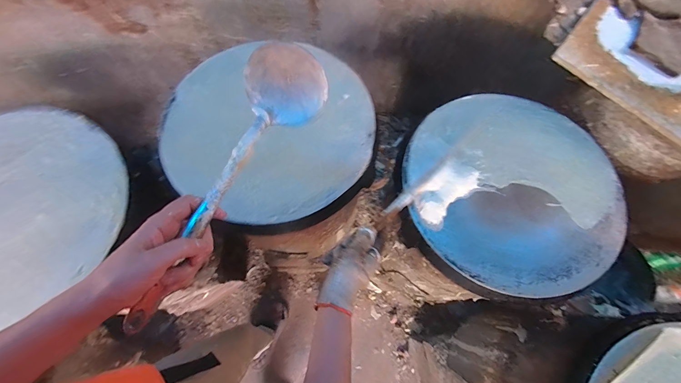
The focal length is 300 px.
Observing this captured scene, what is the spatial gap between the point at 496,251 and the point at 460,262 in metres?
0.06

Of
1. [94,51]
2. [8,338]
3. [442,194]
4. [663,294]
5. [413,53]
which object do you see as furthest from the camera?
[663,294]

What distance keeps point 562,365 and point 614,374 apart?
0.07 metres

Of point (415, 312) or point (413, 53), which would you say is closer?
point (413, 53)

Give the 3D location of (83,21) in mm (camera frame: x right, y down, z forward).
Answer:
(-533, -353, 629)

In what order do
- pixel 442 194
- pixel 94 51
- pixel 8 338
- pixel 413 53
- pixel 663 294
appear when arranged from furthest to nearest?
pixel 663 294
pixel 413 53
pixel 94 51
pixel 442 194
pixel 8 338

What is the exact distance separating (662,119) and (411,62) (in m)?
0.70

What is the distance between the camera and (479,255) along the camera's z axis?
0.48 meters

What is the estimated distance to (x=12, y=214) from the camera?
18.68 inches

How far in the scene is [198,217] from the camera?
32.1 cm

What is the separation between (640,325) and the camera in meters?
0.46

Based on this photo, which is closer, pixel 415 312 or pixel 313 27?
pixel 313 27

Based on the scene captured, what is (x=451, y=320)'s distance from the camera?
1162 millimetres

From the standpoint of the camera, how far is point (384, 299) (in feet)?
4.05

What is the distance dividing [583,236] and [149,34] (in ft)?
3.18

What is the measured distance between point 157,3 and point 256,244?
35.37 inches

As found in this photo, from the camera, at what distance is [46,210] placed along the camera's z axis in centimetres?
48.4

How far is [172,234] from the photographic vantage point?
31.0 centimetres

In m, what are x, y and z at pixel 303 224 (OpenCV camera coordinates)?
(-0.062, 0.056, 0.507)

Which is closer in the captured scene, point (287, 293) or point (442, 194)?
point (442, 194)

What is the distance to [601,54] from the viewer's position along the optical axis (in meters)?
0.54

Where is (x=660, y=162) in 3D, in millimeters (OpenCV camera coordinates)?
(605, -55, 574)

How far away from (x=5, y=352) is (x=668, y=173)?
3.300ft
